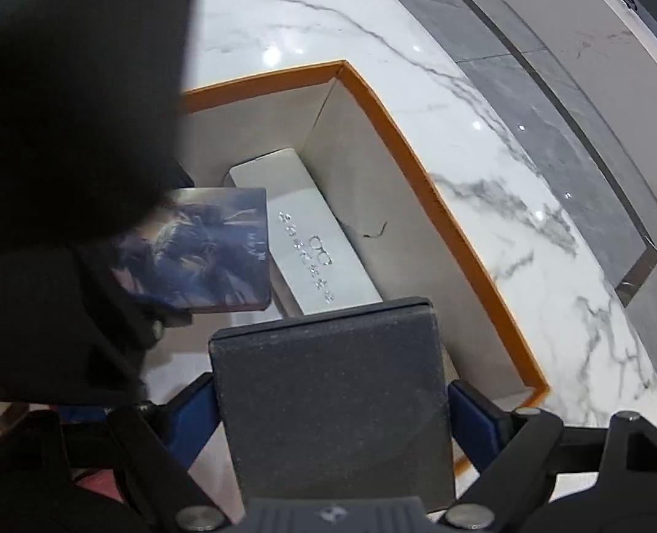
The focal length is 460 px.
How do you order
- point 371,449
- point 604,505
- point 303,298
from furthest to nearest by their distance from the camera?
point 303,298
point 371,449
point 604,505

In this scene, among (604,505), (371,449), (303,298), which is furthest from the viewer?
(303,298)

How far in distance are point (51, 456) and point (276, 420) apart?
0.211 feet

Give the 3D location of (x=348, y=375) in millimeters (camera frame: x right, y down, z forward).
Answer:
(5, 29, 120)

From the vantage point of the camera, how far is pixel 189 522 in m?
0.055

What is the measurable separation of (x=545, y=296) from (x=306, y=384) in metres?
0.310

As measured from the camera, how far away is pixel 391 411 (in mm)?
119

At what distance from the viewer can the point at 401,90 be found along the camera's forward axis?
42.1 centimetres

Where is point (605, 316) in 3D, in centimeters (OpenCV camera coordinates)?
(25.7, 4.5, 36.6)

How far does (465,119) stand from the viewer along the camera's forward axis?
423mm

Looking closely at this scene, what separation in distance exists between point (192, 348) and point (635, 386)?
0.384 meters

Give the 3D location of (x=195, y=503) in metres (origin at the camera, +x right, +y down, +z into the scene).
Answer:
(-0.021, 0.036, 0.061)

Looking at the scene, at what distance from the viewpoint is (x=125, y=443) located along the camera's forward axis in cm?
7.7

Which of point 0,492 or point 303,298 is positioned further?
point 303,298

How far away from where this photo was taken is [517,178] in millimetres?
408

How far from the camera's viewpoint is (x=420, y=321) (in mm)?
120

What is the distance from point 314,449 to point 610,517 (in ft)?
0.274

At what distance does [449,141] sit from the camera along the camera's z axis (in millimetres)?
407

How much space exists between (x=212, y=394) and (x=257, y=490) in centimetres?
3.0

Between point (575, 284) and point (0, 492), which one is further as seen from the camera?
point (575, 284)

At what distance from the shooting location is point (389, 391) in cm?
12.0

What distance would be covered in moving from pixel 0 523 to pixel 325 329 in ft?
0.297

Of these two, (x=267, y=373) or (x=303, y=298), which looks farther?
(x=303, y=298)
